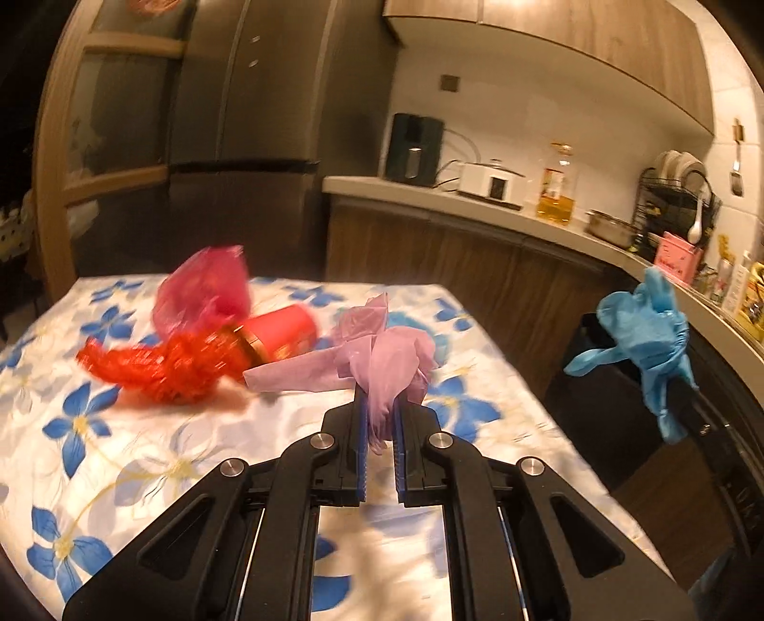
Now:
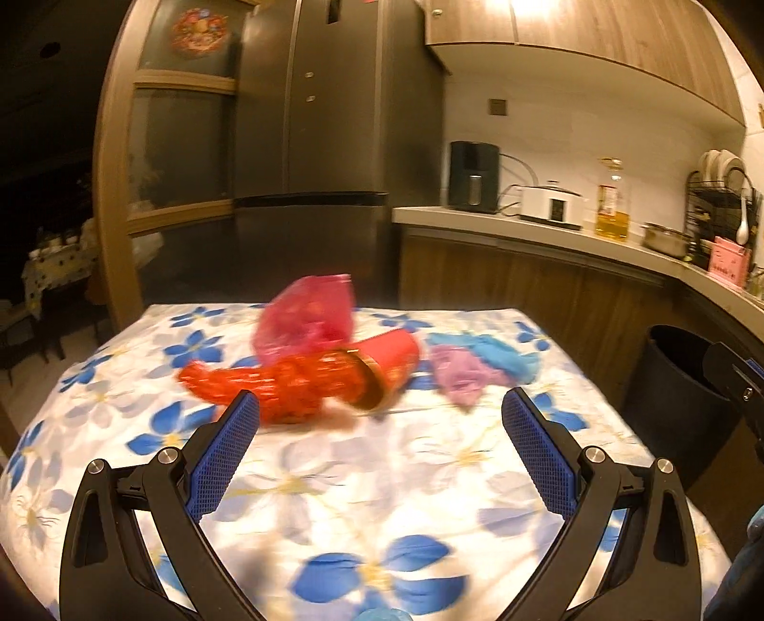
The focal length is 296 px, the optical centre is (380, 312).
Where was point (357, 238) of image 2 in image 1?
[285, 207]
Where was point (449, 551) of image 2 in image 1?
[334, 548]
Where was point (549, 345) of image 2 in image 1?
[470, 325]
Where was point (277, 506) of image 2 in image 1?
[167, 490]
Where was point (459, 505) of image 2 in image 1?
hidden
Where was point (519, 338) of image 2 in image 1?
[437, 316]
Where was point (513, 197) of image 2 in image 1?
[452, 172]
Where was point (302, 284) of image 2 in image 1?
[199, 258]
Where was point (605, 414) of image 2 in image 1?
[524, 403]
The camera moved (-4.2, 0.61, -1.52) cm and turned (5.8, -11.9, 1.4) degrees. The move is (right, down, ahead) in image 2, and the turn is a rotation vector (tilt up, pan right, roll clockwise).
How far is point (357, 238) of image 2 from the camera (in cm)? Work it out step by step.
In image 1: (285, 207)
Lens distortion: too large to triangulate
Depth by eye ~ 88.1 cm
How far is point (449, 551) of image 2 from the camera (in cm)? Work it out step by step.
In image 1: (334, 548)
Lens distortion: too large to triangulate
Depth by eye ~ 14.0 cm
